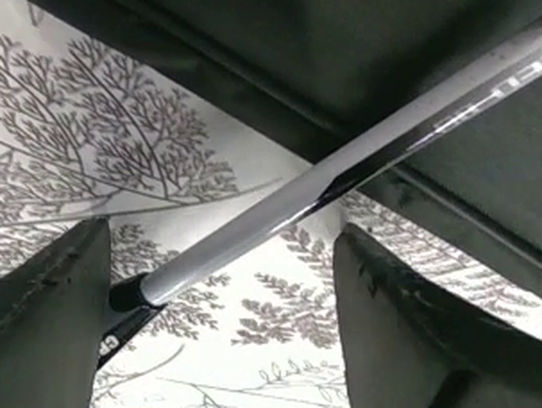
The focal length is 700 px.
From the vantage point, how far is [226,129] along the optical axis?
13.1cm

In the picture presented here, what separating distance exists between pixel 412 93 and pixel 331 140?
16 mm

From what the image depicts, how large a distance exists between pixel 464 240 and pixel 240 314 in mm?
64

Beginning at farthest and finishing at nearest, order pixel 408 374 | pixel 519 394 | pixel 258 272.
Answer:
pixel 258 272
pixel 408 374
pixel 519 394

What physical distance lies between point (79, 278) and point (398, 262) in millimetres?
55

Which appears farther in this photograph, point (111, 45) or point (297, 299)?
point (297, 299)

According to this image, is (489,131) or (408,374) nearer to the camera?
(408,374)

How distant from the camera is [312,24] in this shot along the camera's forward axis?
4.05 inches

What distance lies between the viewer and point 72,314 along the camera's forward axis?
11.4 cm

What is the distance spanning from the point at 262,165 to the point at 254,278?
1.51 inches

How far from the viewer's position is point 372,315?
11.3 cm

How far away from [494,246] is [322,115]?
0.05 m

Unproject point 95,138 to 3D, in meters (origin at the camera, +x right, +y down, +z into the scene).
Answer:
(-0.034, -0.013, 0.134)

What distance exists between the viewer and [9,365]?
3.30 inches

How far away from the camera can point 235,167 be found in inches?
5.46

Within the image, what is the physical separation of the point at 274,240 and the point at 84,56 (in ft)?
0.20

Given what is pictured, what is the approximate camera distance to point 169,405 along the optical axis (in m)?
0.22

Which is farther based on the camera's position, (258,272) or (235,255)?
(258,272)

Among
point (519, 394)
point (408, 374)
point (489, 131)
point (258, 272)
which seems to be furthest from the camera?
point (258, 272)

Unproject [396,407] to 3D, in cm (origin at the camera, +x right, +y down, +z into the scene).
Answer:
(1.7, 2.7, 9.8)

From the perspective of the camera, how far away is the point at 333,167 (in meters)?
0.11

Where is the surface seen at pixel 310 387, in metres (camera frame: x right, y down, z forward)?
(0.011, 0.053, 0.207)

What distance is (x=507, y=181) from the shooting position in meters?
0.13
